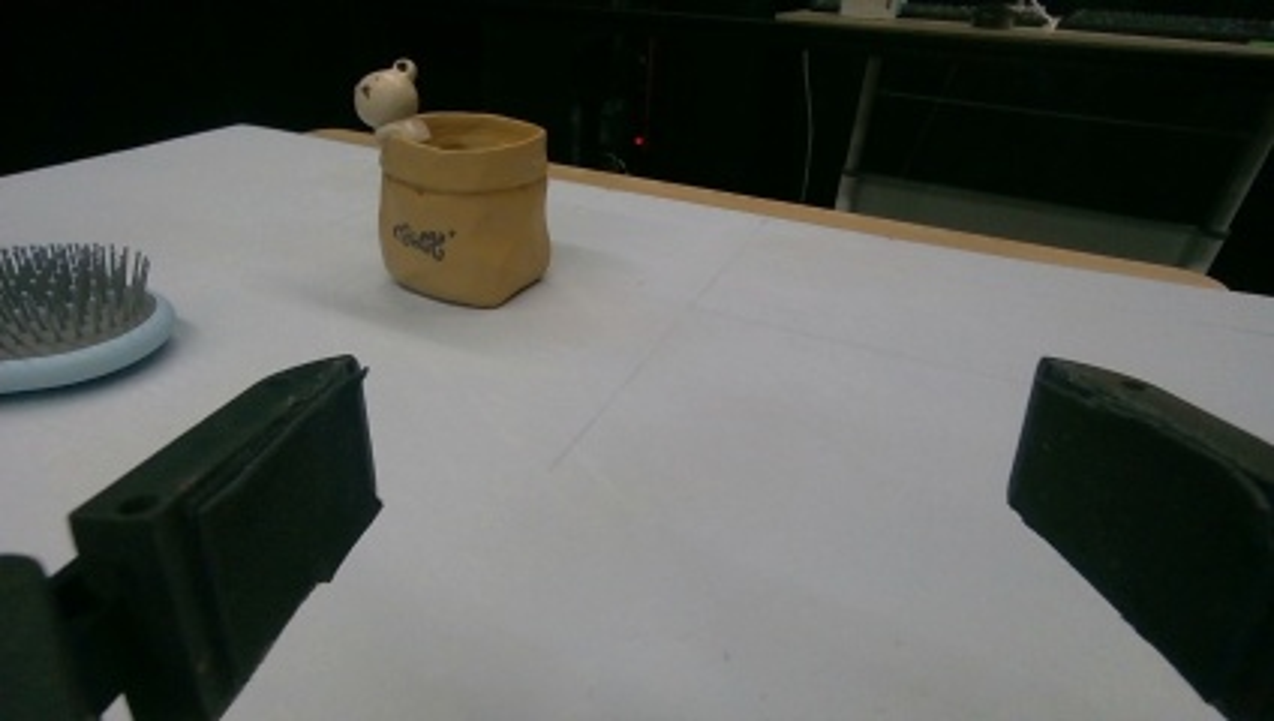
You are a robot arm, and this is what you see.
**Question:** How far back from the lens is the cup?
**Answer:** 11.4 in

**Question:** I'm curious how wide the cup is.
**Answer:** 3.1 in

